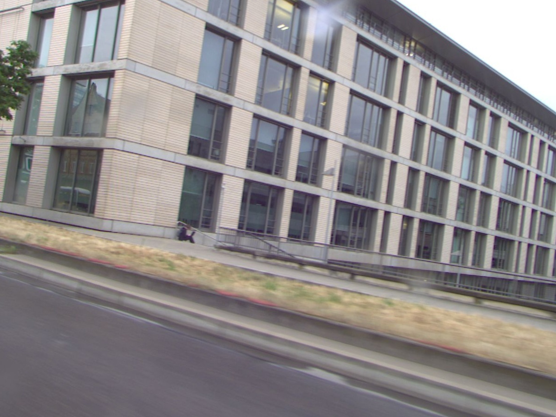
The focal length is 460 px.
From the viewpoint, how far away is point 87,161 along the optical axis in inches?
979

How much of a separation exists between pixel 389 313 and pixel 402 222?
2877 centimetres

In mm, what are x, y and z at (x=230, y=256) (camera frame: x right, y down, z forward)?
(-1927, 1844, 18388)

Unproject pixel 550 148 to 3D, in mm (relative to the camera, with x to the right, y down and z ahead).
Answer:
(30989, -6551, 52711)

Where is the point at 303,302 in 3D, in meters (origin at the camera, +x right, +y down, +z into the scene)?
(0.40, 1.46, 7.35)

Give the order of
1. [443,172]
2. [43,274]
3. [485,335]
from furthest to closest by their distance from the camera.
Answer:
1. [443,172]
2. [43,274]
3. [485,335]

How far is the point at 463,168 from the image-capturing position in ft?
140

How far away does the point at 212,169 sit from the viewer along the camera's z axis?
24.6 metres

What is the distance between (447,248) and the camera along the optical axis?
39.5 m

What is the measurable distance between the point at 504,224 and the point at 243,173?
32.5 m

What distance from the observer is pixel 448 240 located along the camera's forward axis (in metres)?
39.5

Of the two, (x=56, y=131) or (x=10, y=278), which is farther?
(x=56, y=131)

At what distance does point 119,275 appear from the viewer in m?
7.33

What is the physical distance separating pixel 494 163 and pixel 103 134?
36684 millimetres

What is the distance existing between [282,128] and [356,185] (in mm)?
7486

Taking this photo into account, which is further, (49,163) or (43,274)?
(49,163)

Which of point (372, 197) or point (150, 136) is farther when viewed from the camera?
point (372, 197)

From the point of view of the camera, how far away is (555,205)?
176 feet

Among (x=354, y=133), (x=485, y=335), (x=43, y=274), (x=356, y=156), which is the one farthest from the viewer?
(x=354, y=133)

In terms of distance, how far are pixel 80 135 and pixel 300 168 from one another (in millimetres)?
14097

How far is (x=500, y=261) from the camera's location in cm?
4646

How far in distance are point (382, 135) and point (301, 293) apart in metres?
26.7

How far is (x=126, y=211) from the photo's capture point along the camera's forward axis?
21743mm
